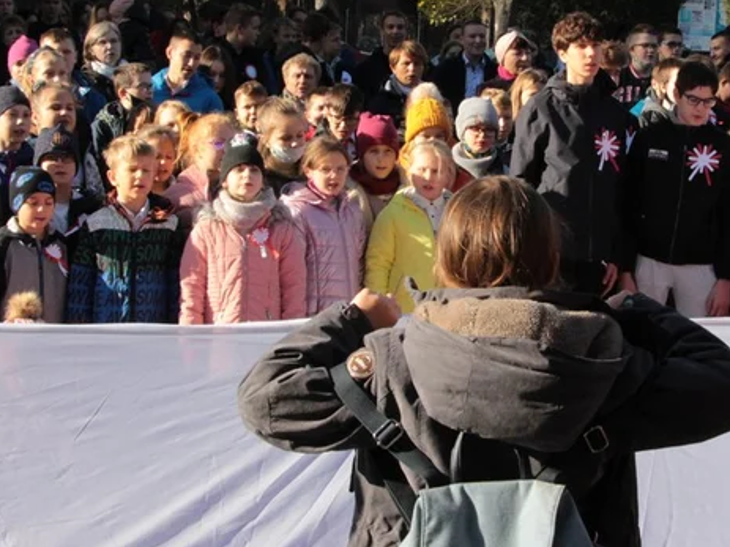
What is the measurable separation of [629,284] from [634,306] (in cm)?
452

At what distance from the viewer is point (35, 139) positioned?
7.61m

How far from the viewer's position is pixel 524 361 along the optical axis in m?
2.82

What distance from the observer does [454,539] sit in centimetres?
288

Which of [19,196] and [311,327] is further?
[19,196]

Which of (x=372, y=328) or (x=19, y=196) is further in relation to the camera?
(x=19, y=196)

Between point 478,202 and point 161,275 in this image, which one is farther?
point 161,275

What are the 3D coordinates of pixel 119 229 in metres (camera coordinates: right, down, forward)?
(-0.91, -0.17, 6.43)

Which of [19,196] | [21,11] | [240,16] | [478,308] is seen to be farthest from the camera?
[21,11]

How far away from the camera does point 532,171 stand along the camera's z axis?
24.9ft

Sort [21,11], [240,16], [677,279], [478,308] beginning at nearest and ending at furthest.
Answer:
[478,308], [677,279], [240,16], [21,11]

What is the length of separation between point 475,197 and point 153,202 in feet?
12.3

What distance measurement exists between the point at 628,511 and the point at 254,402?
71cm

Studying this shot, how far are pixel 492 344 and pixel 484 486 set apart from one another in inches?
10.0

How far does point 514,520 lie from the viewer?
9.47 ft

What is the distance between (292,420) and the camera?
312cm

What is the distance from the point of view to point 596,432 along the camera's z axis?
2961mm

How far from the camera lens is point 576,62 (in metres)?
7.57

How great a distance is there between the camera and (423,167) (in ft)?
22.5

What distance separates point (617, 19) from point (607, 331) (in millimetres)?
34408

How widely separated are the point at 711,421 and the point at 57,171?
417 centimetres

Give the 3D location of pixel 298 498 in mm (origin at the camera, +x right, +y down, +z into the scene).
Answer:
(-197, 676, 5186)

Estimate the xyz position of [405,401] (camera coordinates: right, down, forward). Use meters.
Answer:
(0.07, 0.22, 2.98)
